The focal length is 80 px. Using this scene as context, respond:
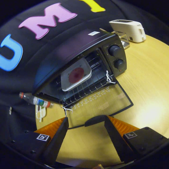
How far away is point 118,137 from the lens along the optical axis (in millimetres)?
66

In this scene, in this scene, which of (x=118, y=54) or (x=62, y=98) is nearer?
(x=118, y=54)

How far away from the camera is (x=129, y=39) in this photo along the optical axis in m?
0.324

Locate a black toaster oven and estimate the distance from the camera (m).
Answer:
[74, 49], 0.178 m

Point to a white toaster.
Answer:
[128, 29]

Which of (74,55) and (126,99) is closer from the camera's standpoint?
(74,55)

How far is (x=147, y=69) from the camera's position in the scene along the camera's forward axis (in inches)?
9.20

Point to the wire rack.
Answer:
[84, 88]

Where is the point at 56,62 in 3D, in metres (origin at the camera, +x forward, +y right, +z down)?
(0.195, -0.080, -0.069)

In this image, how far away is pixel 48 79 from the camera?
18.0 centimetres

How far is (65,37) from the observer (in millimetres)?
442

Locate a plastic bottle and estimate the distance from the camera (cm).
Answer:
(36, 101), 33.7 cm

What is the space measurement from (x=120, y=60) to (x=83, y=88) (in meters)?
0.172

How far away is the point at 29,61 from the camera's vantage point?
457 millimetres

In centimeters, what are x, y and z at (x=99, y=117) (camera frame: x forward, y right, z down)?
(23.6, 5.2, 13.1)

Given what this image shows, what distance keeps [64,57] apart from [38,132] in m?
0.198

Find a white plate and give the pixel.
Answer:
(75,74)

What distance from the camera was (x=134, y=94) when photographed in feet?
0.727

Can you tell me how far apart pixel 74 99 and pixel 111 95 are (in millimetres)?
138

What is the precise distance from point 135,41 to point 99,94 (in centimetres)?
44.4

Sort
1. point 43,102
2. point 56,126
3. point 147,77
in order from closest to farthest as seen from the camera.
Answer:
1. point 56,126
2. point 147,77
3. point 43,102

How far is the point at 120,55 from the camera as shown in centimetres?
18.7

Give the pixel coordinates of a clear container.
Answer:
[122,38]
